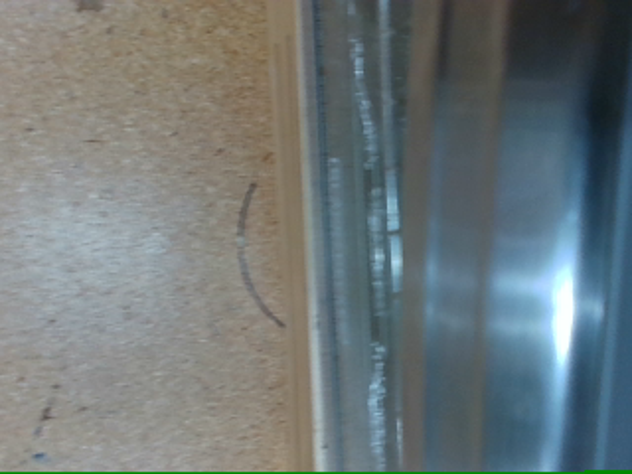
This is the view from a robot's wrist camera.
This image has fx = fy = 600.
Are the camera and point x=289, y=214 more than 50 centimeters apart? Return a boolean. False
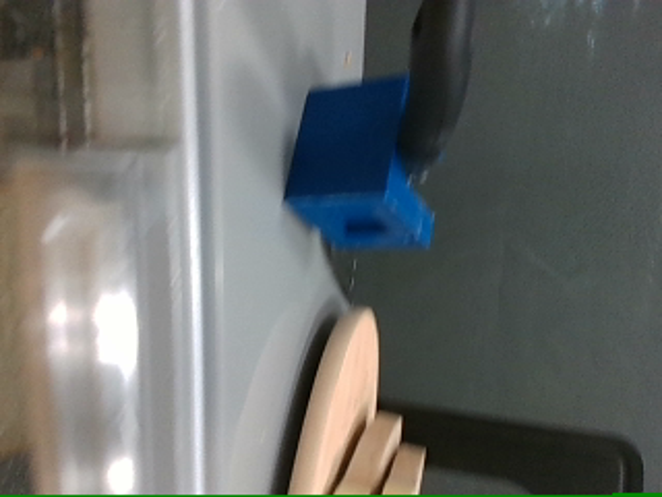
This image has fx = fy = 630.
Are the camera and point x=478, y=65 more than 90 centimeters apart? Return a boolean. False
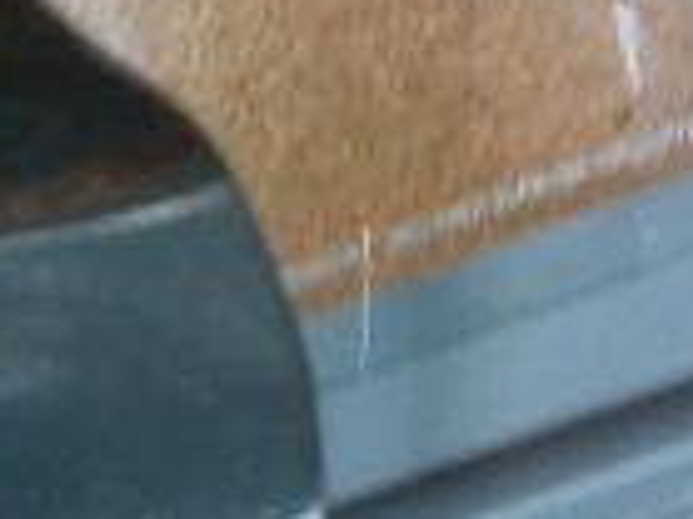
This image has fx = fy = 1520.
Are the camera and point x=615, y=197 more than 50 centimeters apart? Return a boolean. False
